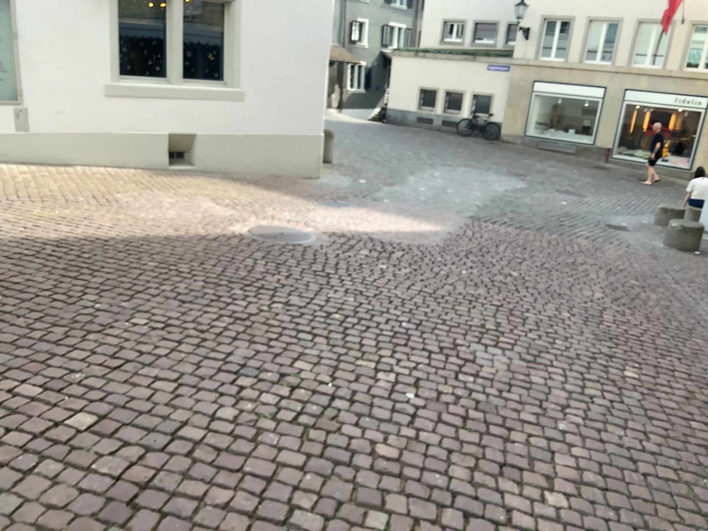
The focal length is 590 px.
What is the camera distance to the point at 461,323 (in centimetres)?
430

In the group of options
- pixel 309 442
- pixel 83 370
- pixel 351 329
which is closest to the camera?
pixel 309 442

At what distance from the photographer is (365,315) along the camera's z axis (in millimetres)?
4199

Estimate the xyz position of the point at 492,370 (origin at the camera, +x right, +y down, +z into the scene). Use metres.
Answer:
(0.86, 0.63, 3.55)

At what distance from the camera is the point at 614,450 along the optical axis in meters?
2.82

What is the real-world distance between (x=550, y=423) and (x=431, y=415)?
63 centimetres

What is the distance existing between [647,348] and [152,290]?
364 cm

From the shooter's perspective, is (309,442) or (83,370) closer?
(309,442)

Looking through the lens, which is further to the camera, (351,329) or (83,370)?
(351,329)

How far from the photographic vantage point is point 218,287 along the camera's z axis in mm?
4383

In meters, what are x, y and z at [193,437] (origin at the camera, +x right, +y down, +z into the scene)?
(-0.63, 0.70, 2.43)

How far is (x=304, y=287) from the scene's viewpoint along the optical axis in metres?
4.65

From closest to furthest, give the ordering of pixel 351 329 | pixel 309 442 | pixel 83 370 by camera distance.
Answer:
1. pixel 309 442
2. pixel 83 370
3. pixel 351 329

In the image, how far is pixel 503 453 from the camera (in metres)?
2.66

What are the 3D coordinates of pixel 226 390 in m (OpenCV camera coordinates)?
(-0.59, 0.60, 2.85)

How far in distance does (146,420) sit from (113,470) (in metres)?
0.35

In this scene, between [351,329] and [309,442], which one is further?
[351,329]

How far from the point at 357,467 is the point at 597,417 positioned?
58.7 inches

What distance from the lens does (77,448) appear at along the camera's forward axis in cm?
225

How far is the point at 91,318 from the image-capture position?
3.51m

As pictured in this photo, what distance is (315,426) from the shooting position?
265 centimetres

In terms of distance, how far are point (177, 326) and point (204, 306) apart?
41 cm

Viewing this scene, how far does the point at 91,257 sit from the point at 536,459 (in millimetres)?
3669
